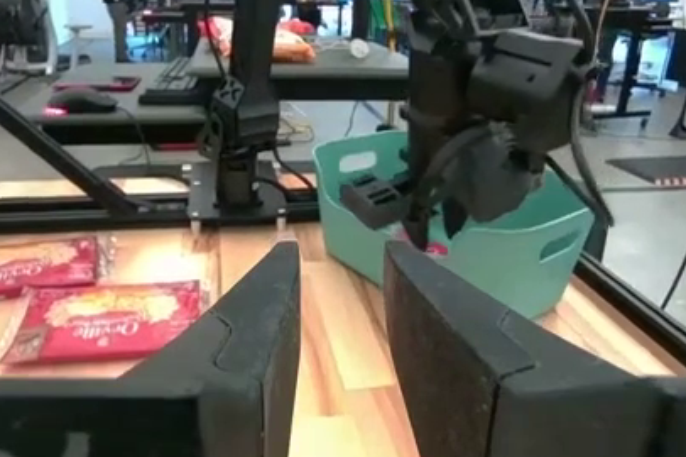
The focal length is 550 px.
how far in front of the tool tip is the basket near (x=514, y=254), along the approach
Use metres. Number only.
0.308
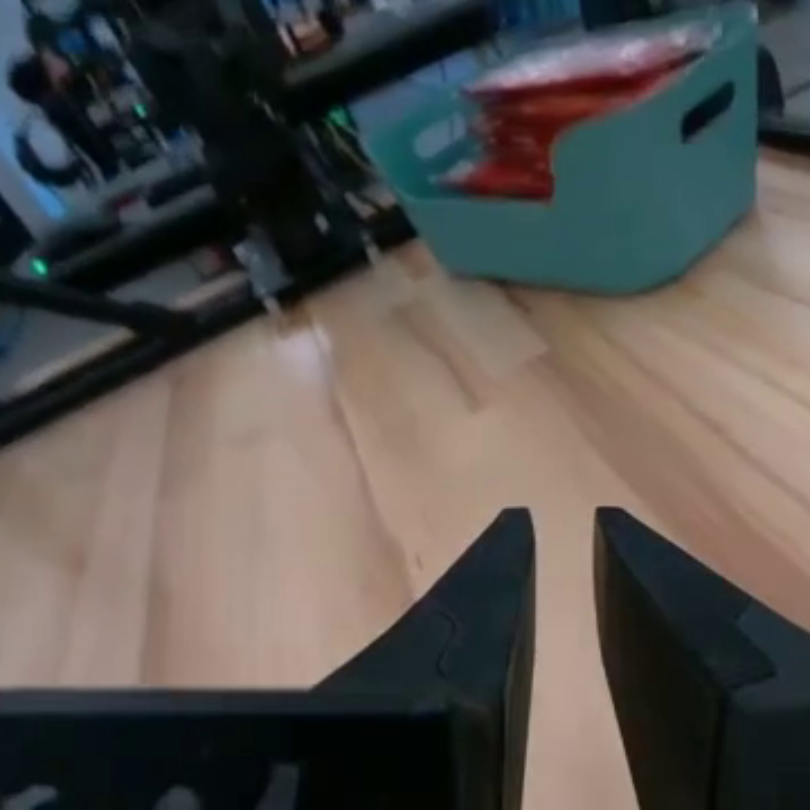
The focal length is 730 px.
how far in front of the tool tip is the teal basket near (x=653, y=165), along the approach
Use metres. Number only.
0.333
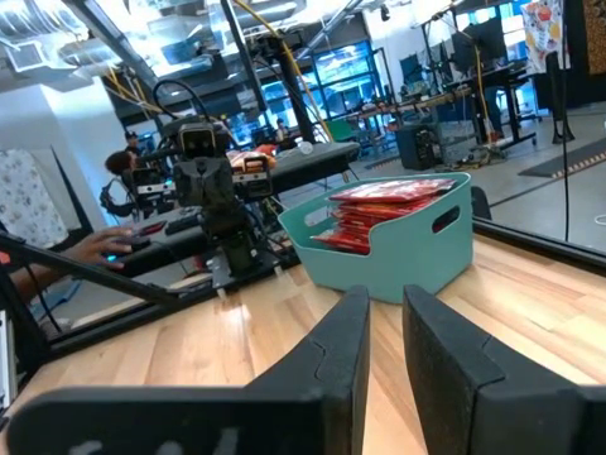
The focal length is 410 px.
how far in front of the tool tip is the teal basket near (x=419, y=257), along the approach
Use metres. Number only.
0.340
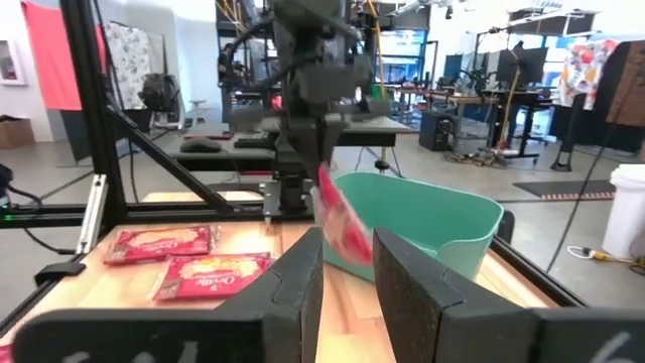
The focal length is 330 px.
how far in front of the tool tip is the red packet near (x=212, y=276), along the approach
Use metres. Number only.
0.303
